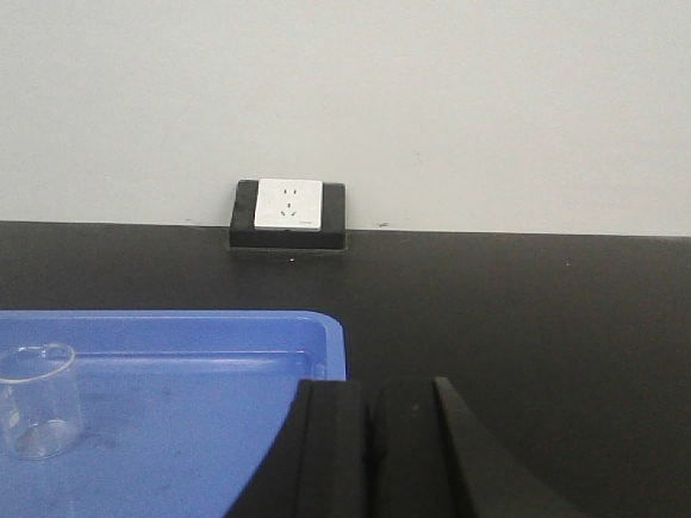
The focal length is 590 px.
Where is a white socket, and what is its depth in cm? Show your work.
Position in the image: (290, 205)
Edges: (255, 203), (322, 205)
Span in pixels = √((322 - 255)² + (205 - 203)²) = 67 px
Physical span ≈ 8.8 cm
Depth = focal length · physical span / span in pixels = 590 · 8.8 / 67 = 77.5 cm
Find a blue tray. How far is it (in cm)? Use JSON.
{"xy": [180, 322], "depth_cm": 49.9}
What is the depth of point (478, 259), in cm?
75.3
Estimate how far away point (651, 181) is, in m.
0.847
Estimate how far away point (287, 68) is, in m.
0.773
